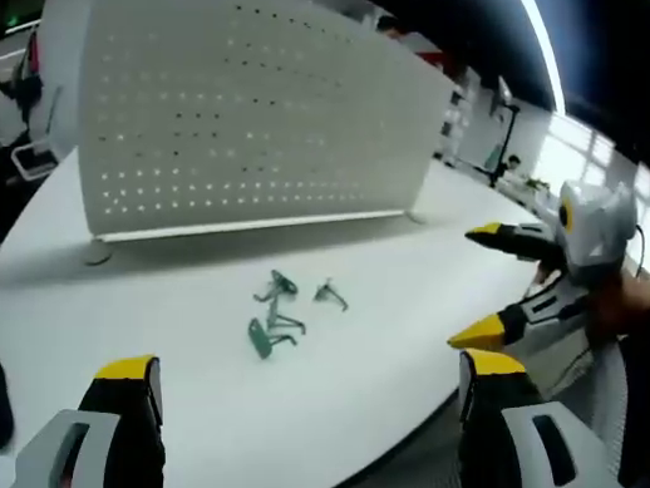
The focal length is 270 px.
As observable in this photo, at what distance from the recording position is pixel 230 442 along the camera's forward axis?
159 millimetres

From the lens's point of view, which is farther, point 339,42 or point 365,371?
point 339,42

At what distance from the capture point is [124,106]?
0.220m

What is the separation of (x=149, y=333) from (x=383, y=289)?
1.017 feet

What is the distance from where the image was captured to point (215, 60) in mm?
254

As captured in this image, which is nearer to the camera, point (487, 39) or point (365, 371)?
point (365, 371)

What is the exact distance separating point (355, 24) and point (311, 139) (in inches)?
8.40

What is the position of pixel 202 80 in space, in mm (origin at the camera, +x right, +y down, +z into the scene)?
(-150, -203, 261)

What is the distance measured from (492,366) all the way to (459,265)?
18.80 inches

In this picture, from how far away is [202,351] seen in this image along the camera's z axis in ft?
0.734

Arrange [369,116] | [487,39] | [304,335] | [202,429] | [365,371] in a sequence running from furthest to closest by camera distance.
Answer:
[487,39] > [369,116] > [304,335] > [365,371] > [202,429]

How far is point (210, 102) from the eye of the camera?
28.4 cm

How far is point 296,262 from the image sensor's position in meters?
0.387

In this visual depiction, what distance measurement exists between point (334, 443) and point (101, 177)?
397 millimetres

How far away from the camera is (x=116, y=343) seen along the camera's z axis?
189mm

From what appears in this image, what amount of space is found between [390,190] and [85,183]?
0.584 meters

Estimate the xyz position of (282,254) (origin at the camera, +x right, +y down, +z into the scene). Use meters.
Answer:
(-0.062, 0.015, 0.395)

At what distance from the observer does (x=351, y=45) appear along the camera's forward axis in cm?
33.6

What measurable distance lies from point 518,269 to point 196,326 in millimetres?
738

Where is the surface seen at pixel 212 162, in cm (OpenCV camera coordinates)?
(-15.5, -11.3, 33.6)

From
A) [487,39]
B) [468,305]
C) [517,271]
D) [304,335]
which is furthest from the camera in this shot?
[487,39]

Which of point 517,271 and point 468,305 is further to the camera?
point 517,271

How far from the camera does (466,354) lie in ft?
0.337
